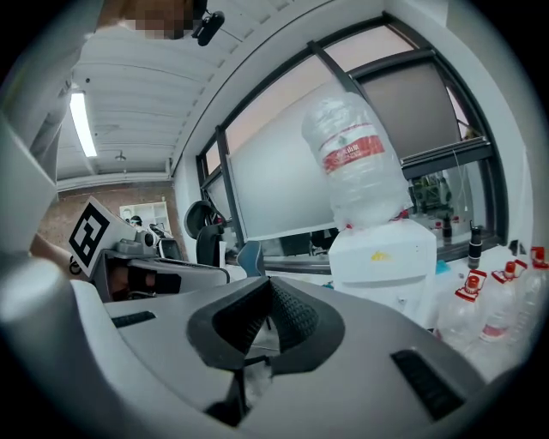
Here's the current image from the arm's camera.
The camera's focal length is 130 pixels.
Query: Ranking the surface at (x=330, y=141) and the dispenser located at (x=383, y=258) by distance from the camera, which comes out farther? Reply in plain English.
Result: The surface at (x=330, y=141) is further away.
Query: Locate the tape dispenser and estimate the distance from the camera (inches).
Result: No tape dispenser in view, so I can't say.
